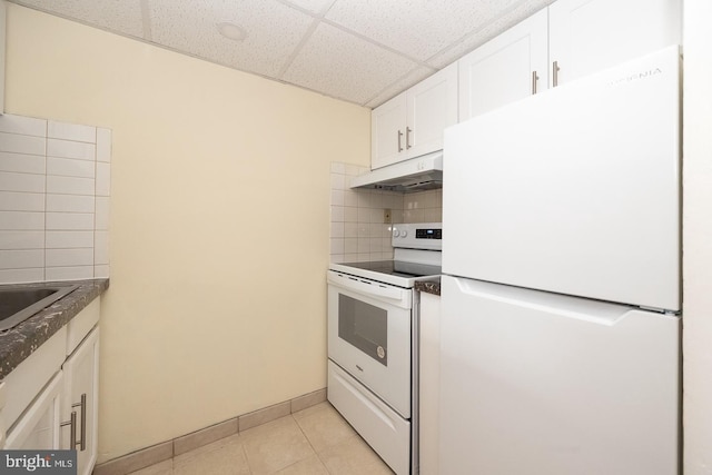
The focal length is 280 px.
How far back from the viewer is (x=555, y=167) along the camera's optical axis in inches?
31.5

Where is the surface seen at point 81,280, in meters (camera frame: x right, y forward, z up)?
(-1.23, 1.27, -0.19)

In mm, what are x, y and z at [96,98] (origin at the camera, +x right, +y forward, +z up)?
(-1187, 1297, 636)

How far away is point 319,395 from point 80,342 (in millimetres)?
1332

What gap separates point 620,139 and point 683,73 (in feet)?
0.51

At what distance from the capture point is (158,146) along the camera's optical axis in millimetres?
1419

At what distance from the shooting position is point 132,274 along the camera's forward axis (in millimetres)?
1374

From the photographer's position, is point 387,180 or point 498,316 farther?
point 387,180

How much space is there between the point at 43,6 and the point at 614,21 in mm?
2202

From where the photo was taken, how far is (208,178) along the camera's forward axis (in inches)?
60.6

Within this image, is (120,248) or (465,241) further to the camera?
(120,248)

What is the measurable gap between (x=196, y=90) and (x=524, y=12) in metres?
1.61

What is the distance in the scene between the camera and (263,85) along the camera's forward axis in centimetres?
171

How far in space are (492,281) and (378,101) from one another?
1574mm

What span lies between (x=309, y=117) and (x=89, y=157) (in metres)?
1.16

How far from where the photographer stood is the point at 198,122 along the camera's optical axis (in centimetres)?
152

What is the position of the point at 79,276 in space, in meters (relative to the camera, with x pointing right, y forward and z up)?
(-1.24, 1.27, -0.17)

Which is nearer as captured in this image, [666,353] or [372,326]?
[666,353]

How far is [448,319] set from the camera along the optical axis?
42.8 inches

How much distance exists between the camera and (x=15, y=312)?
1.08 meters

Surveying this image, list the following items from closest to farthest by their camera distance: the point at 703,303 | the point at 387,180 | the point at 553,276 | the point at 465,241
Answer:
the point at 703,303 < the point at 553,276 < the point at 465,241 < the point at 387,180

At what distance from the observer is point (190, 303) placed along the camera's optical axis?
150cm

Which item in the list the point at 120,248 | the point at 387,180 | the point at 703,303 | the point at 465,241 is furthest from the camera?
the point at 387,180
